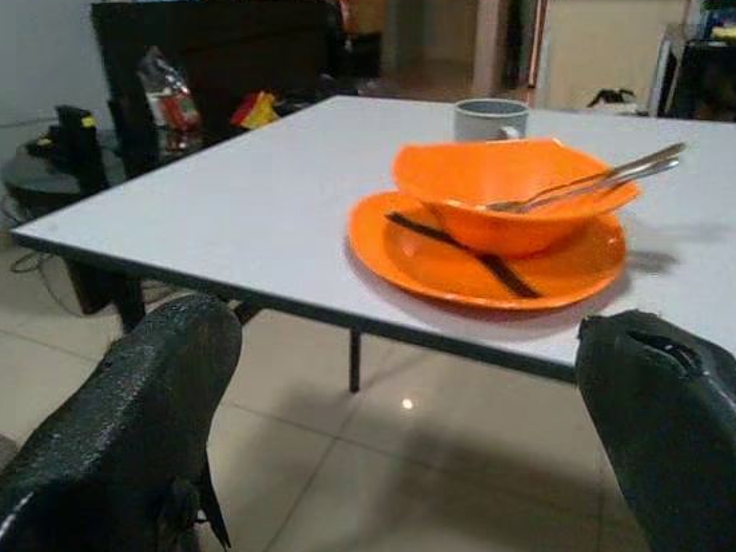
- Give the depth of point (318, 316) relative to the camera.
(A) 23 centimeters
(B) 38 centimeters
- B
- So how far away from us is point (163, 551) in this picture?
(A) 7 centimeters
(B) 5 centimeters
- A
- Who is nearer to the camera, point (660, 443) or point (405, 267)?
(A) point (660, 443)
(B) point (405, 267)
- A
